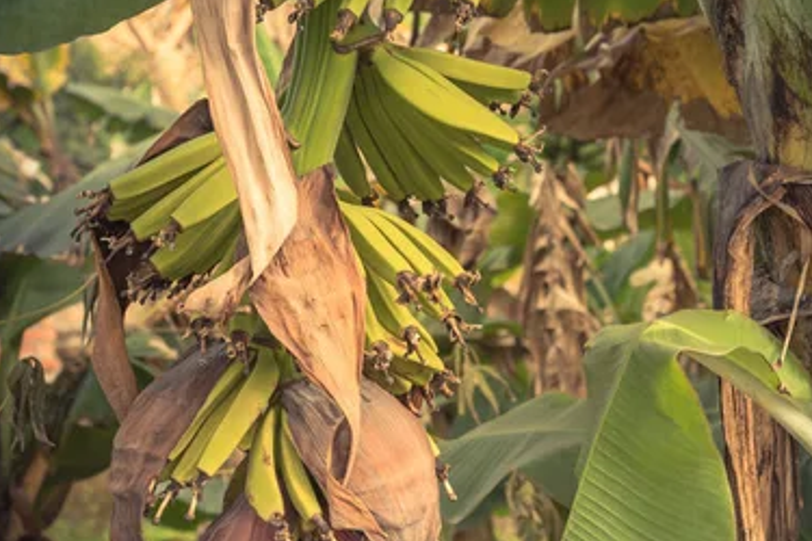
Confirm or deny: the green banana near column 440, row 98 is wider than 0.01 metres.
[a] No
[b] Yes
b
